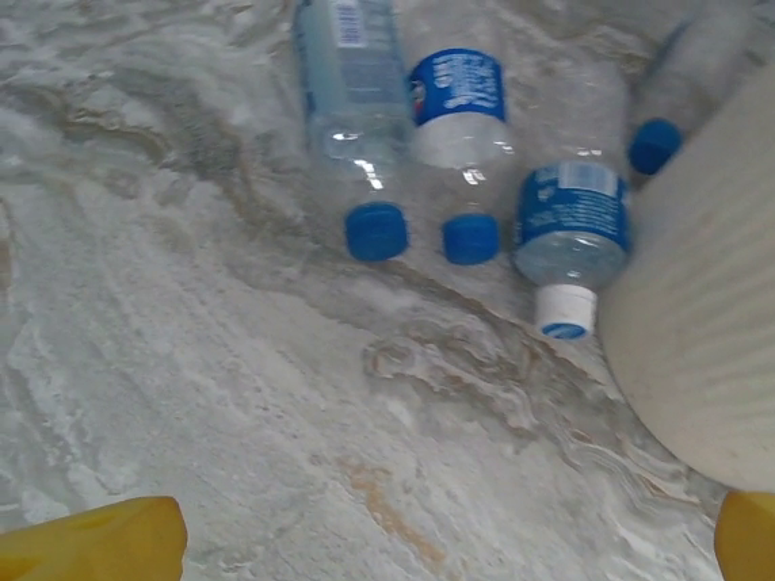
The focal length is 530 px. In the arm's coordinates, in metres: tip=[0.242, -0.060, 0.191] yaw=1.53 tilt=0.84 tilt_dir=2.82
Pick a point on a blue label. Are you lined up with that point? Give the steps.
Blue label: at (455, 80)
Going straight down, the gripper lands at: (337, 522)
Gap right in the picture ≈ 0.041 m
Gap up in the picture ≈ 0.225 m
Picture right, in the arm's axes = (cos(yaw), sin(yaw)) = (cos(1.53), sin(1.53)) = (0.041, 0.999)
Picture up, in the arm's axes = (-sin(yaw), cos(yaw)) = (-0.999, 0.041)
Move = gap right × picture right + gap up × picture up = 0.041 × (0.041, 0.999) + 0.225 × (-0.999, 0.041) = (-0.223, 0.050) m
New position = tip + move = (0.242, -0.060) + (-0.223, 0.050) = (0.019, -0.010) m
Distance to move = √((-0.223)² + 0.050²) = 0.229 m
Lined up (within 0.02 m)? 0.229 ≥ 0.02, so no
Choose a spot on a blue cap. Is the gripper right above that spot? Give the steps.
Blue cap: at (377, 237)
Going straight down, the gripper lands at: (337, 522)
Gap right in the picture ≈ 0.007 m
Gap up in the picture ≈ 0.134 m
Picture right, in the arm's axes = (cos(yaw), sin(yaw)) = (cos(1.53), sin(1.53)) = (0.041, 0.999)
Picture up, in the arm's axes = (-sin(yaw), cos(yaw)) = (-0.999, 0.041)
Move = gap right × picture right + gap up × picture up = 0.007 × (0.041, 0.999) + 0.134 × (-0.999, 0.041) = (-0.134, 0.012) m
New position = tip + move = (0.242, -0.060) + (-0.134, 0.012) = (0.108, -0.048) m
Distance to move = √((-0.134)² + 0.012²) = 0.135 m
Lined up (within 0.02 m)? 0.135 ≥ 0.02, so no
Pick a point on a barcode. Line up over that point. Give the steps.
Barcode: at (591, 176)
Going straight down, the gripper lands at: (337, 522)
Gap right in the picture ≈ 0.115 m
Gap up in the picture ≈ 0.174 m
Picture right, in the arm's axes = (cos(yaw), sin(yaw)) = (cos(1.53), sin(1.53)) = (0.041, 0.999)
Picture up, in the arm's axes = (-sin(yaw), cos(yaw)) = (-0.999, 0.041)
Move = gap right × picture right + gap up × picture up = 0.115 × (0.041, 0.999) + 0.174 × (-0.999, 0.041) = (-0.169, 0.122) m
New position = tip + move = (0.242, -0.060) + (-0.169, 0.122) = (0.073, 0.062) m
Distance to move = √((-0.169)² + 0.122²) = 0.208 m
Lined up before moving (within 0.02 m)? 0.208 ≥ 0.02, so no
